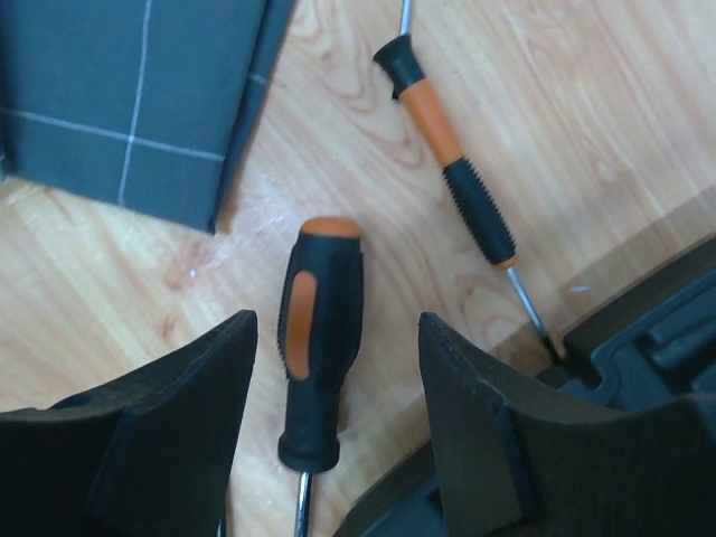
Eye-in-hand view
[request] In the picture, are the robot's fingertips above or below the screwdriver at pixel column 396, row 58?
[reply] Below.
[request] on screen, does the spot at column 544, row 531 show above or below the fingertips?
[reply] Below.
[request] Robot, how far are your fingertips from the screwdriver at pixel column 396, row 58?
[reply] 3.8 in.
